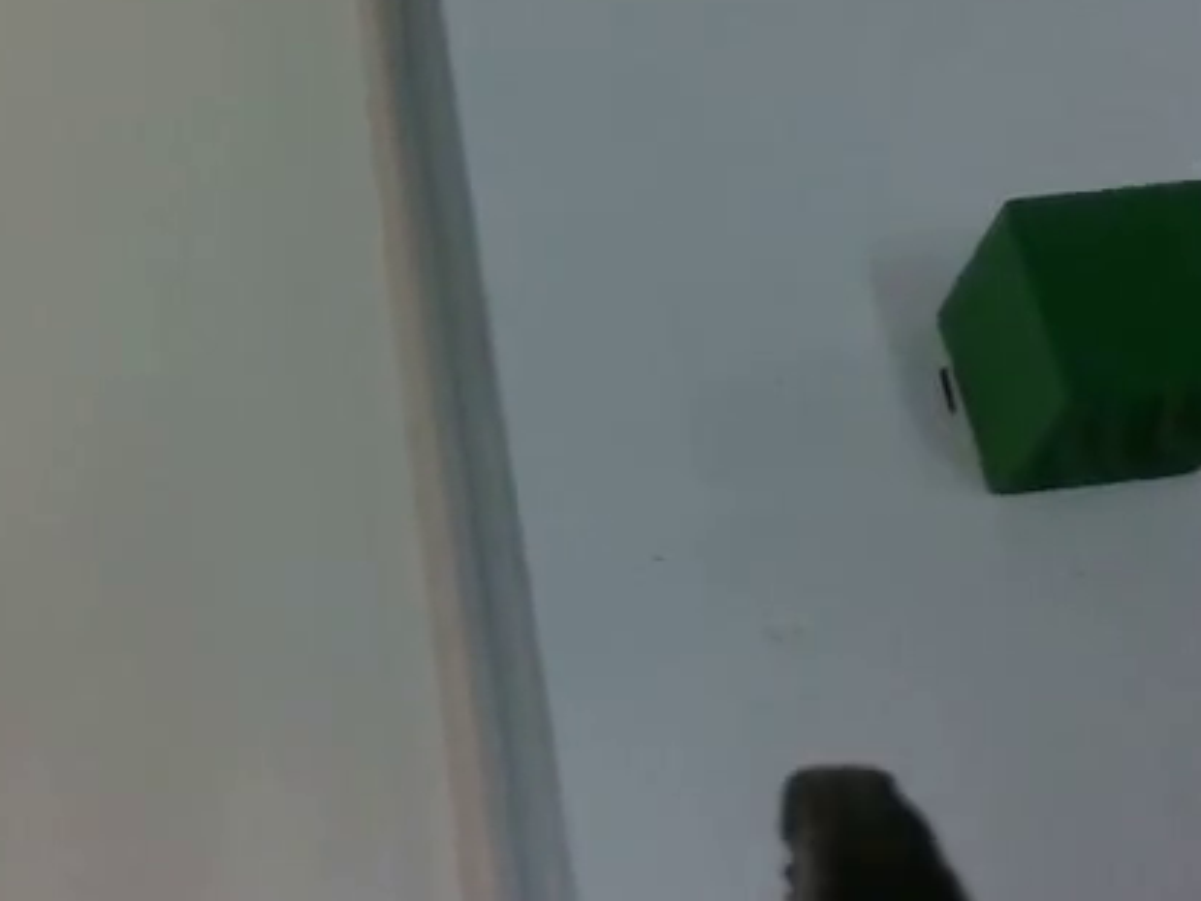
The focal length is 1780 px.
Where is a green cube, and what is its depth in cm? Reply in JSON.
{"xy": [1112, 338], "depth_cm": 36.8}
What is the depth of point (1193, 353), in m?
0.366
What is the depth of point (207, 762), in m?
0.372
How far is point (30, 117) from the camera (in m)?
0.452
